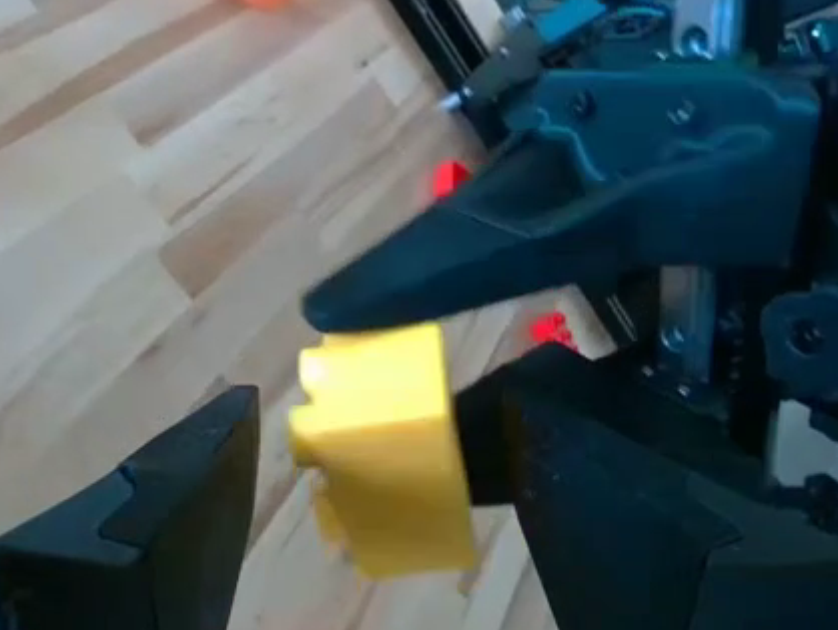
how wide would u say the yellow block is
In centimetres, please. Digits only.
2.2

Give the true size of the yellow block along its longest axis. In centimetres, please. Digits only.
3.8

